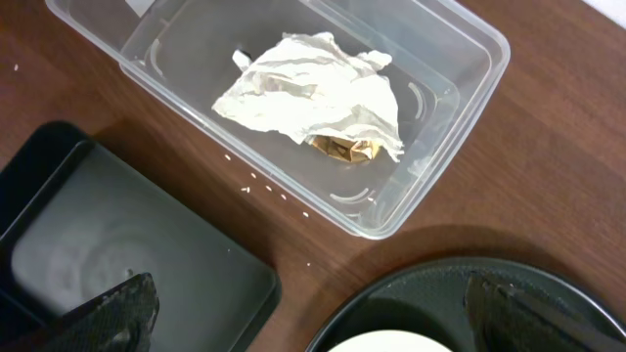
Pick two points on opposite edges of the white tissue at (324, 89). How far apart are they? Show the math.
True span ≈ 14.8 cm
Edge pixels: (242, 75), (396, 102)
Span in pixels = √((396 − 242)² + (102 − 75)²) = 156 px
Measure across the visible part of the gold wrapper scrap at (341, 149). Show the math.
True span ≈ 6.1 cm
Edge pixels: (313, 146), (377, 153)
Span in pixels = √((377 − 313)² + (153 − 146)²) = 64 px
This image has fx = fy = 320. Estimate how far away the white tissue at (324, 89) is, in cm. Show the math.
Distance = focal length × true span / span in pixels = 320 × 14.8 / 156 = 30.4 cm
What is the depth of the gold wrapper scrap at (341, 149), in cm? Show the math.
Distance = focal length × true span / span in pixels = 320 × 6.1 / 64 = 30.5 cm
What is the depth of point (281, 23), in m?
0.35
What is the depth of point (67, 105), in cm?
33.7
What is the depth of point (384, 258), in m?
0.32
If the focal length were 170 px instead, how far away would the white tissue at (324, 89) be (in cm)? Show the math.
Distance = focal length × true span / span in pixels = 170 × 14.8 / 156 = 16.1 cm
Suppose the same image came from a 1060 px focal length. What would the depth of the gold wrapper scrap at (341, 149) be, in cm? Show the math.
Distance = focal length × true span / span in pixels = 1060 × 6.1 / 64 = 101.0 cm
